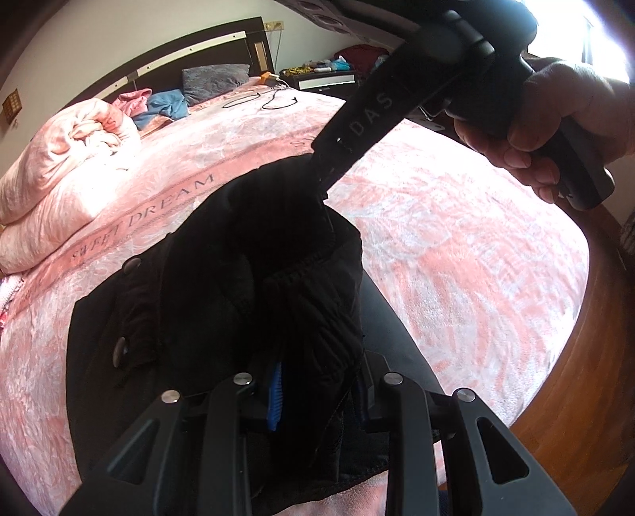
### distance camera the surface at [458, 367]
16.6 centimeters

### At what distance from the camera does the surface at [325, 276] appear?
9.9 centimeters

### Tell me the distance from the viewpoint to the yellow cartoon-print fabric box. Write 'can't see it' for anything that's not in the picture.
can't see it

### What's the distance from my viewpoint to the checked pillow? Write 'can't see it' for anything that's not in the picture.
can't see it

### Does this frame include the grey pillow? Write 1 for yes and 0 for no.
1

